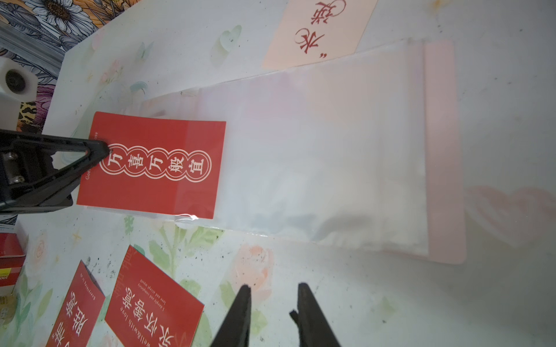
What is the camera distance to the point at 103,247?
278 millimetres

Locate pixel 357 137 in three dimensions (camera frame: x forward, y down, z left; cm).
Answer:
(15.4, -3.2, -6.7)

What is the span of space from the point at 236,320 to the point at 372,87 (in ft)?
0.57

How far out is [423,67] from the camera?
144 millimetres

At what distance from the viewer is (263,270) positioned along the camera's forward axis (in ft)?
0.55

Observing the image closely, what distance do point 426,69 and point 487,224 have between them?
0.348 ft

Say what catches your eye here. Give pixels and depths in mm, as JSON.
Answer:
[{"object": "photo album", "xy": [442, 151], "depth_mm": 131}]

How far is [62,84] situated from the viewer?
0.48 meters

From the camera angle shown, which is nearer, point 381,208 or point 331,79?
point 381,208

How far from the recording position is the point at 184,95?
25.5 centimetres

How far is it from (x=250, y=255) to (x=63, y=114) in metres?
0.57

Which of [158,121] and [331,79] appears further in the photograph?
[158,121]

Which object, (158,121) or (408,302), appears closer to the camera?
(408,302)

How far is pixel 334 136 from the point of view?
16.2 centimetres

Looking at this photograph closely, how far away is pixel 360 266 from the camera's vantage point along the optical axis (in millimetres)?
139

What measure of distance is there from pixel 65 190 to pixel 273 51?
254 mm

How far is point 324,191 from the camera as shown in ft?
0.52

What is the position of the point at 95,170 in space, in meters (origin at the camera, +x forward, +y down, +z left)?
(0.202, -0.011, 0.185)
